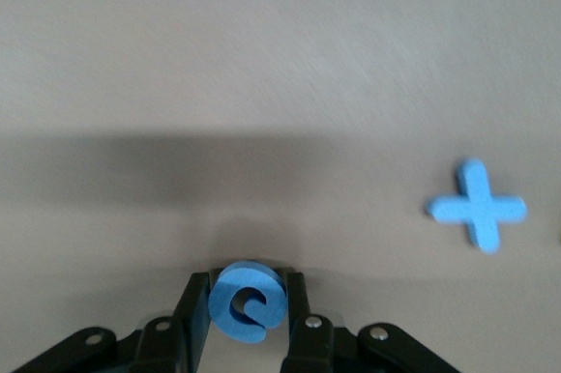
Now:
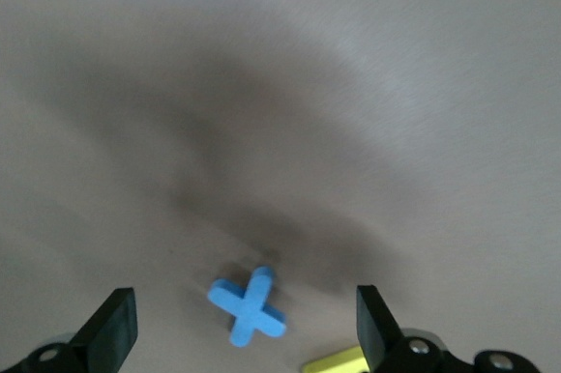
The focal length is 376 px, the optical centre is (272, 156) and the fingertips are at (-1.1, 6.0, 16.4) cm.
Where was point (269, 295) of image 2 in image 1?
[491, 182]
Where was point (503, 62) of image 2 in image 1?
out of view
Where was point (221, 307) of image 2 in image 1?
[452, 222]
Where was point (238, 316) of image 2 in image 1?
[473, 221]
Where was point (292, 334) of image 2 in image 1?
[534, 211]
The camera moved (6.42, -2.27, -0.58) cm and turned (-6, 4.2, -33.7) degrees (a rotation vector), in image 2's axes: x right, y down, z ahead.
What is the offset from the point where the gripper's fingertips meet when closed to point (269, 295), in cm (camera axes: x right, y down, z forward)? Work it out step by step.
Same point in image 1: (491, 182)
Lens distortion: small
Without the rotation = (491, 182) rotated by (6, -4.2, 33.7) degrees = (417, 248)
Disparity in x = 417 - 269 = 148 px
Pixels from centre = 417 - 272 = 145 px
Depth = (focal length · move right - pixels from centre · move ahead) / disparity = (376 · 6.42 - 145 · (-0.58)) / 148 = (2413.92 - (-84.1)) / 148 = 2498.02 / 148 = 16.9 cm
Right of the camera = (x - centre x) · depth / focal length = (269 - 272) · 16.9 / 376 = -0.1 cm
Down from the camera = (y - centre y) · depth / focal length = (295 - 156) · 16.9 / 376 = 6.2 cm
From the fingertips = (right, down, depth) - fingertips = (-0.1, 6.2, 16.9) - (-1.1, 6.0, 16.4) = (1.0, 0.2, 0.5) cm
If I closed now, would that point be between the fingertips? yes
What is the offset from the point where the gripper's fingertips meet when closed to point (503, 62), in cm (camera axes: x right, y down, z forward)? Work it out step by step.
Same point in image 1: out of view, so can't triangulate
Estimated depth ≈ 14.6 cm
Right of the camera = (x - centre x) · depth / focal length = (503 - 272) · 14.6 / 376 = 9.0 cm
Down from the camera = (y - centre y) · depth / focal length = (62 - 156) · 14.6 / 376 = -3.6 cm
From the fingertips = (right, down, depth) - fingertips = (9.0, -3.6, 14.6) - (-1.1, 6.0, 16.4) = (10.1, -9.6, -1.8) cm
If I closed now, would that point be between the fingertips? no
